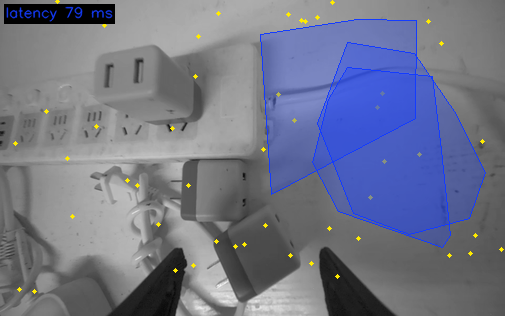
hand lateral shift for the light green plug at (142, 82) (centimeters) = 5 to the left
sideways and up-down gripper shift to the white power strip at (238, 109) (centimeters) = 1 to the left; 6 up
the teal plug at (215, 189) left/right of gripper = left
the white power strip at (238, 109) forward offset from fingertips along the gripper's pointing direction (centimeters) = 6
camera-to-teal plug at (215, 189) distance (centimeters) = 12
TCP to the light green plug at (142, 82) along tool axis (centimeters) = 4
